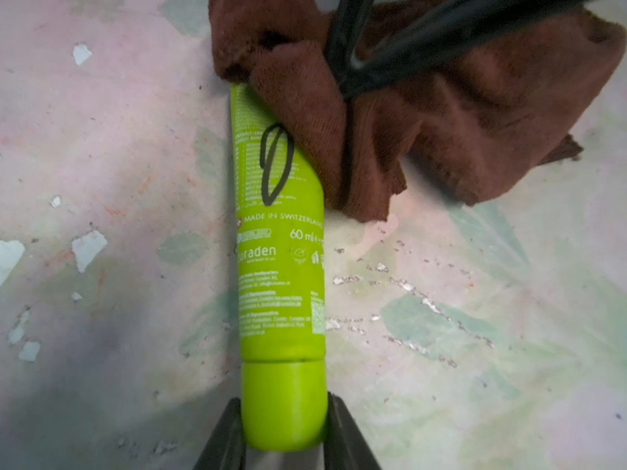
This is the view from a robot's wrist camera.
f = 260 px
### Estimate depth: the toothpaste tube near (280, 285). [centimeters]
8.4 centimeters or so.

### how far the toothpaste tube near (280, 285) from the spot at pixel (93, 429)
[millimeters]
85 millimeters or so.

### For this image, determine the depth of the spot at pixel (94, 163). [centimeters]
Approximately 10.7 centimeters.

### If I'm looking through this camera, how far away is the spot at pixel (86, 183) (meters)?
Its depth is about 0.105 meters.

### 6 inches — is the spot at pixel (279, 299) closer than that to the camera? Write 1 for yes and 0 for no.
1

